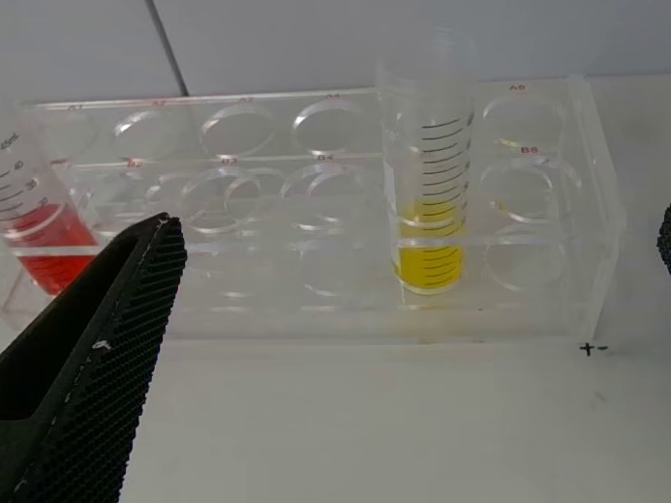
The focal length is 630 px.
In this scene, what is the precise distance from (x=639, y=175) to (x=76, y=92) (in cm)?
32.5

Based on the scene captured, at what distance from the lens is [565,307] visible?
0.834ft

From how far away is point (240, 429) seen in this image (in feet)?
0.799

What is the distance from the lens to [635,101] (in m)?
0.333

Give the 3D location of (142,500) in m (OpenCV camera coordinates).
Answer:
(-0.069, 0.090, 0.231)

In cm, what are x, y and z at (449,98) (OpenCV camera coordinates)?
(3.3, -4.4, 17.8)

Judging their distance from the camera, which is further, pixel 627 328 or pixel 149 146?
pixel 149 146

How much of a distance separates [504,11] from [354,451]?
0.775 ft

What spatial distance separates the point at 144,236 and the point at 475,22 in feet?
0.889

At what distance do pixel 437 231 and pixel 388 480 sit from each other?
0.295 ft

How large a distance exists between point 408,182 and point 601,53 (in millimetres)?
209

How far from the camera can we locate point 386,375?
0.249m

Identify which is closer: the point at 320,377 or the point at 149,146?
the point at 320,377

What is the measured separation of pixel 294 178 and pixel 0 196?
0.420 ft

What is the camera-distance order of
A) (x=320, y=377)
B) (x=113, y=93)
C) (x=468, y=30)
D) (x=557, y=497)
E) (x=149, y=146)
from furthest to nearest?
1. (x=113, y=93)
2. (x=468, y=30)
3. (x=149, y=146)
4. (x=320, y=377)
5. (x=557, y=497)

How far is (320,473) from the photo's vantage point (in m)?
0.228

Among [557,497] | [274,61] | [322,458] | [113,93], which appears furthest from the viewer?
[113,93]

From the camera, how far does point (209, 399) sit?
0.254 metres

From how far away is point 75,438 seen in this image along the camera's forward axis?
82mm

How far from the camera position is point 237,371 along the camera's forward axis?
0.852 feet

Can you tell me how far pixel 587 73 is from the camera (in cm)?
35.2

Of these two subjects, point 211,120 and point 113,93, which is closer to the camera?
point 211,120

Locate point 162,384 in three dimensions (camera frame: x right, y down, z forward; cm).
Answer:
(-7.0, 5.4, 26.1)
